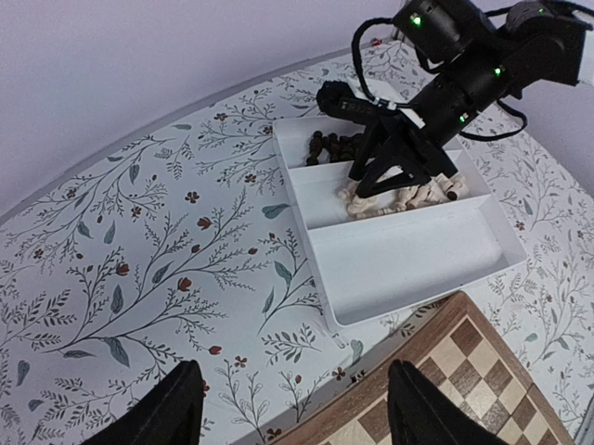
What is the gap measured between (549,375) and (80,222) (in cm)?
61.3

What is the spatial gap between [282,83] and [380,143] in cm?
25.5

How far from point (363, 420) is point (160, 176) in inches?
13.84

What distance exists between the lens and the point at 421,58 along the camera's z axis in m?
0.26

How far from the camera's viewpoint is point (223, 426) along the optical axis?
0.24 meters

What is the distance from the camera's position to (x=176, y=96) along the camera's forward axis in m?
0.45

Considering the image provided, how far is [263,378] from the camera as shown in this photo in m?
0.27

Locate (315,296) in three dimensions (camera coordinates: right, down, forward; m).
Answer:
(0.021, 0.078, 0.311)

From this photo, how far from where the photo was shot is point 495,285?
1.093 feet

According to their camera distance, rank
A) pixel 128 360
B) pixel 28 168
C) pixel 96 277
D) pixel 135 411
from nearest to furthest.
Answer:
pixel 135 411 < pixel 128 360 < pixel 96 277 < pixel 28 168

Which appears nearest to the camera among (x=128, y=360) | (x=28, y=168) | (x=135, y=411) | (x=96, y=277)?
(x=135, y=411)

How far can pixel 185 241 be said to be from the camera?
1.084 feet

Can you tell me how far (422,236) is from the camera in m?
0.36

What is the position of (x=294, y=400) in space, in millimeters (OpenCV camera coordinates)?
(0, 166, 256)

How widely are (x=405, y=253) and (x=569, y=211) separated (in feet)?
1.23

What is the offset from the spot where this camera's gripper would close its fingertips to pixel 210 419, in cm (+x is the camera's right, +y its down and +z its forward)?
(-7.6, 12.9, 14.5)

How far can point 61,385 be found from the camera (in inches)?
9.03

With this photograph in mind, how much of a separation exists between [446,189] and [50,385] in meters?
0.53

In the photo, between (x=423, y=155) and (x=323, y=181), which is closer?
(x=423, y=155)

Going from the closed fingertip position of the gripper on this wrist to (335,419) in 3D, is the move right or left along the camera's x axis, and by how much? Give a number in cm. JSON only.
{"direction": "right", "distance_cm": 3.4}

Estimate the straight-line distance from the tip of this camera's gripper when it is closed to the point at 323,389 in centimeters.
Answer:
20.2

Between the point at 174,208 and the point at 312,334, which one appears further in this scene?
the point at 174,208

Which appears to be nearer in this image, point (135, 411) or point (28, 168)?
point (135, 411)

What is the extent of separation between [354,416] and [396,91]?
19.90 inches

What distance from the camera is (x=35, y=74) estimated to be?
261mm

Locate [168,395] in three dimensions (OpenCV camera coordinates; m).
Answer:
(-0.033, 0.046, 0.069)

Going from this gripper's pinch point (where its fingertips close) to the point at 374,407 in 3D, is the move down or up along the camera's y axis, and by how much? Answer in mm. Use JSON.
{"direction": "down", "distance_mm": 112}
